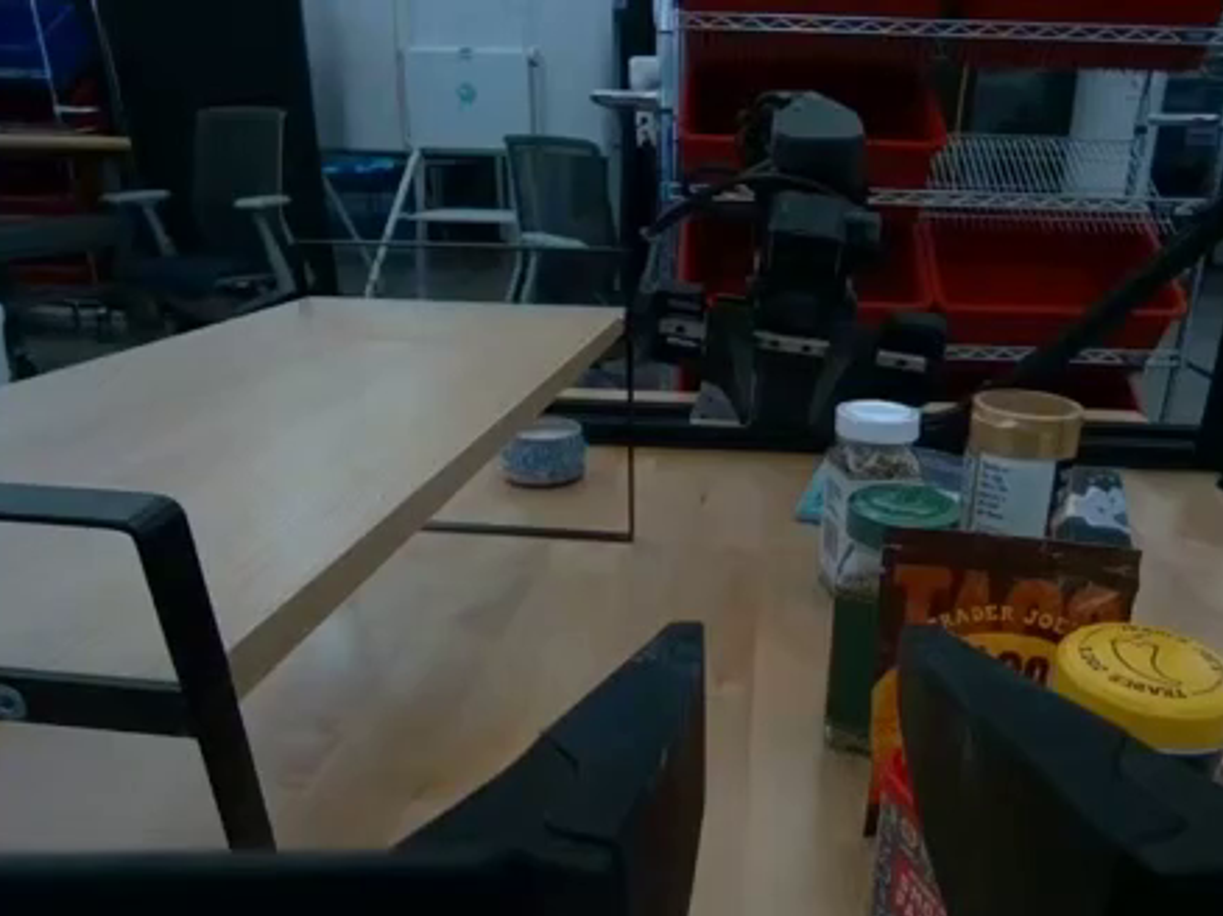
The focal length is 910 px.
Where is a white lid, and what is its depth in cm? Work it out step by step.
Pixel: (880, 423)
Opposite edges: (835, 417), (918, 427)
Apparent size = √((918 − 835)² + (427 − 417)²) = 84 px
Physical size ≈ 4.4 cm
Depth = focal length × physical size / apparent size = 910 × 4.4 / 84 = 47.7 cm
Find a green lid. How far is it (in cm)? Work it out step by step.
Pixel: (920, 506)
Opposite edges: (850, 516), (959, 516)
Apparent size = 959 − 850 = 109 px
Physical size ≈ 4.3 cm
Depth = focal length × physical size / apparent size = 910 × 4.3 / 109 = 35.9 cm
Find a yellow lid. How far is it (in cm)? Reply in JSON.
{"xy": [1143, 674], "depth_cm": 23.9}
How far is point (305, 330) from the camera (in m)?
0.446
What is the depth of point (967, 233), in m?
2.054
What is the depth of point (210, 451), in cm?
27.7
